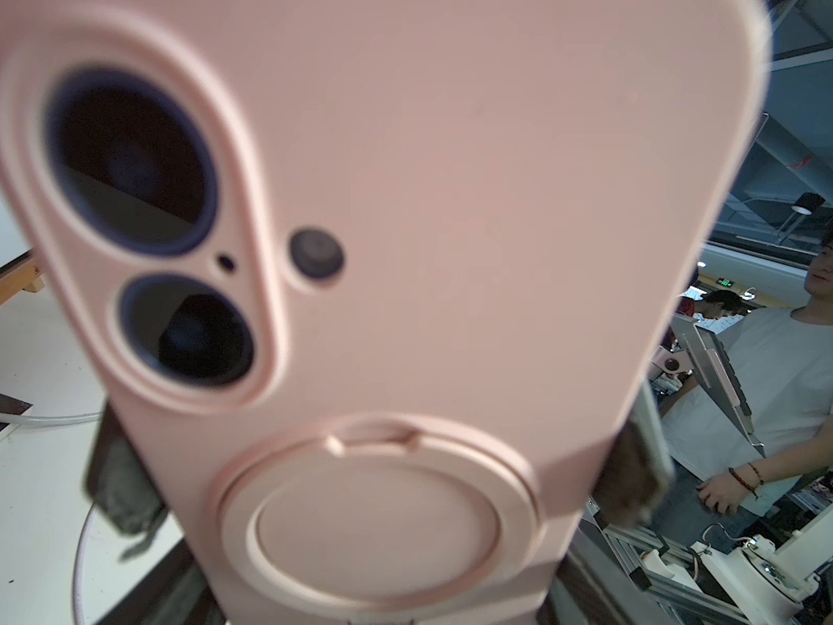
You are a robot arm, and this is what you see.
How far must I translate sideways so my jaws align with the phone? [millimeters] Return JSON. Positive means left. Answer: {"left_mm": -14}
